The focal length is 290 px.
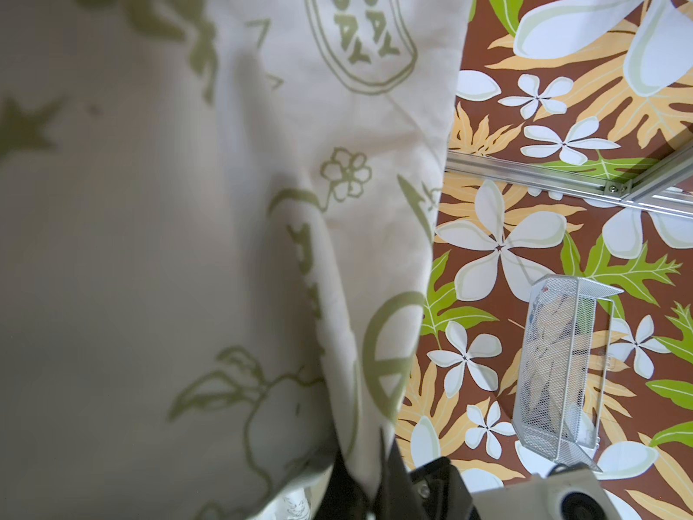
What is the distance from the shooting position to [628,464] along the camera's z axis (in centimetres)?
47.9

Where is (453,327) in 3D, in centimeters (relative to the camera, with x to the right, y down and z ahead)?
(23.2, 13.6, 61.5)

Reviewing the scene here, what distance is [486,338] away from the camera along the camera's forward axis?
58.9cm

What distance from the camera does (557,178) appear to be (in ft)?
1.86

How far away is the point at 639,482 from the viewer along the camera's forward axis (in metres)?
0.47

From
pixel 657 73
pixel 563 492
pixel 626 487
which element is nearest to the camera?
pixel 563 492

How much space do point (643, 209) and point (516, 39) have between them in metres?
0.45

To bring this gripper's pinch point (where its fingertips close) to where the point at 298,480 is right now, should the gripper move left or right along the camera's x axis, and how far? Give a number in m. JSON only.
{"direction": "left", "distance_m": 0.021}

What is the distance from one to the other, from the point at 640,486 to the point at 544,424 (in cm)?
17.0

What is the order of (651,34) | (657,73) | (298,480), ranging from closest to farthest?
1. (298,480)
2. (651,34)
3. (657,73)

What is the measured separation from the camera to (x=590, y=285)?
0.44 metres

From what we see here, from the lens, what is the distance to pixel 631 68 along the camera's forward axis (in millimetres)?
315

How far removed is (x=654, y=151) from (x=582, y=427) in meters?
0.46

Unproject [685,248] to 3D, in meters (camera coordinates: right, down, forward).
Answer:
(0.634, -0.020, 0.499)

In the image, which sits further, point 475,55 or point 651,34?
point 475,55

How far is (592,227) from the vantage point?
1.818ft

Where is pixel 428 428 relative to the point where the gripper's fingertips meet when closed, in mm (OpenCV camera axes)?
(166, 281, 507)

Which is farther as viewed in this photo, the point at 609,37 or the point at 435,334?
the point at 435,334

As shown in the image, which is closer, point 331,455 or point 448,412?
point 331,455

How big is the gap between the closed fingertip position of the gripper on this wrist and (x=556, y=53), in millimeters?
447

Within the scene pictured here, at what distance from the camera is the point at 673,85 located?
313 mm

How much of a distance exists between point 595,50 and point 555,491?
0.42 meters

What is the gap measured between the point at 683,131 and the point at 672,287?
11.31 inches

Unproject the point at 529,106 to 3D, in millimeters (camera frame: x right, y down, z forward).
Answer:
(285, -223, 429)

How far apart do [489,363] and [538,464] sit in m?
0.18

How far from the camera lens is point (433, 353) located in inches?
24.46

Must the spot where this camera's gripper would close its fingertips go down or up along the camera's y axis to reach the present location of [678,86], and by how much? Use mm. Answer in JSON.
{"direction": "up", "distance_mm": 239}
